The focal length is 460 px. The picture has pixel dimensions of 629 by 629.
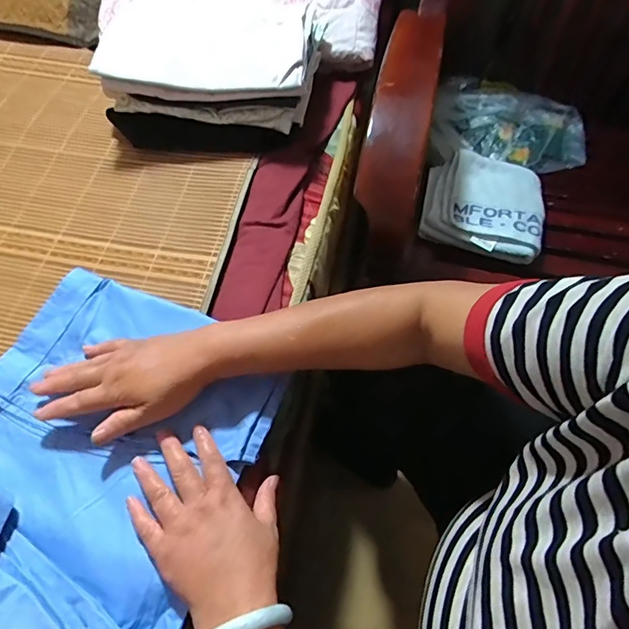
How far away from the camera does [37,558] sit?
1.300 ft

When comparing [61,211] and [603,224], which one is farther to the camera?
[603,224]

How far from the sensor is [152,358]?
440 millimetres

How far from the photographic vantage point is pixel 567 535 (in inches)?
10.65

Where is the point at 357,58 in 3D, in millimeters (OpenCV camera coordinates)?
(66, -389, 702)

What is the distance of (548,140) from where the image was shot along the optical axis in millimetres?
844

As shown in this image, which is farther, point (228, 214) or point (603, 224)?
point (603, 224)

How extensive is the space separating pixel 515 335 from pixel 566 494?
10.4 centimetres

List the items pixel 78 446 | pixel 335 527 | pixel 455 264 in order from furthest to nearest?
pixel 335 527, pixel 455 264, pixel 78 446

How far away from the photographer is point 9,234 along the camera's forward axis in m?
0.60

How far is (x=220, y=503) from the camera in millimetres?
396

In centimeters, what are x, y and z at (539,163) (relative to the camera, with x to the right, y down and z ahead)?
(40.5, -27.2, 83.3)

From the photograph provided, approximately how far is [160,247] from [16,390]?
0.734 ft

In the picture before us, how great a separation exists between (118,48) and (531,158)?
2.246 feet

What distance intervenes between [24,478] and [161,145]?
0.45m

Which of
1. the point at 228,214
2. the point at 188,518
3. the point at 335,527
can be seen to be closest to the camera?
the point at 188,518

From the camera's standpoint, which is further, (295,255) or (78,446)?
(295,255)

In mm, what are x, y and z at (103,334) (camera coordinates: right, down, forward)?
(-235, 22, 516)

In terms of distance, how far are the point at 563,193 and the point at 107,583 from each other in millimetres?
854

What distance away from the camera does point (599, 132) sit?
87.2 cm

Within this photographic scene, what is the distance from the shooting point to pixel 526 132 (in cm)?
85.4

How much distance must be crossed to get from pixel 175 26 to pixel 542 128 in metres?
0.65

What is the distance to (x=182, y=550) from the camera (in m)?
0.38
